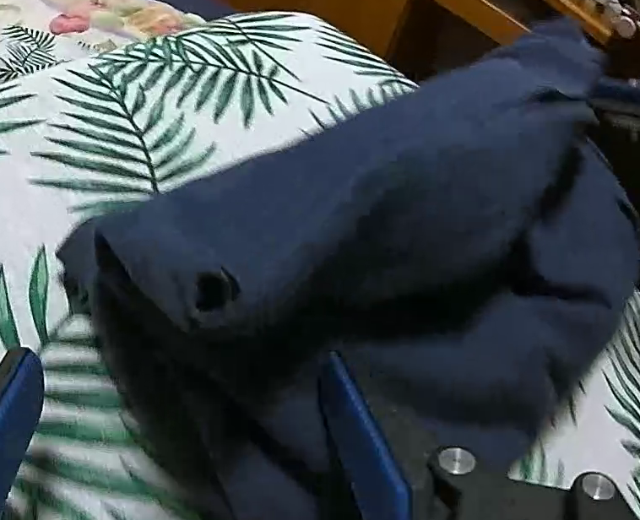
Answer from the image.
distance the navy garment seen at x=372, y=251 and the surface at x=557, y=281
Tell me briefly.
Looks like 80 mm.
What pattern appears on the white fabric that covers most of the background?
The white fabric bears a print of green, palm-like leaves.
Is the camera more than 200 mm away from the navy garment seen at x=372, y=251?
no
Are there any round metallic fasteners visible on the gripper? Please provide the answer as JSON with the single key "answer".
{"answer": "yes"}
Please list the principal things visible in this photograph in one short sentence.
The photograph shows a bunched dark blue cloth, printed bedding, parts of a gripper with blue pads, and some brown furniture in the background.
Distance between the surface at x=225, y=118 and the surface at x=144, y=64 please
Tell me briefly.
About 55 mm.
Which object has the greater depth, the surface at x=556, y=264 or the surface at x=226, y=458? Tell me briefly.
That's the surface at x=556, y=264.
